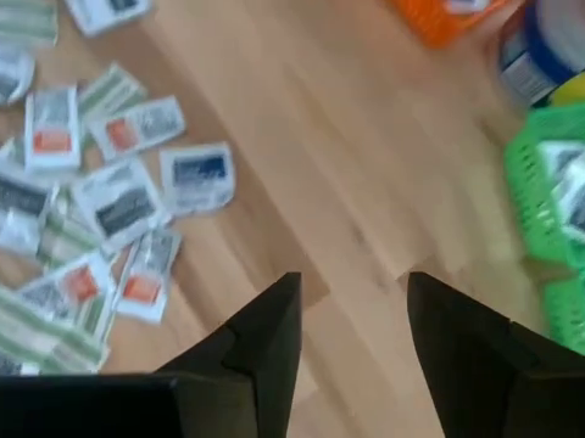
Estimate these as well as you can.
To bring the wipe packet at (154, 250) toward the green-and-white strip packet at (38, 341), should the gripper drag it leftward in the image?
yes
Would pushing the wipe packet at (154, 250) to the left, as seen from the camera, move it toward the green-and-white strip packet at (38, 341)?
yes
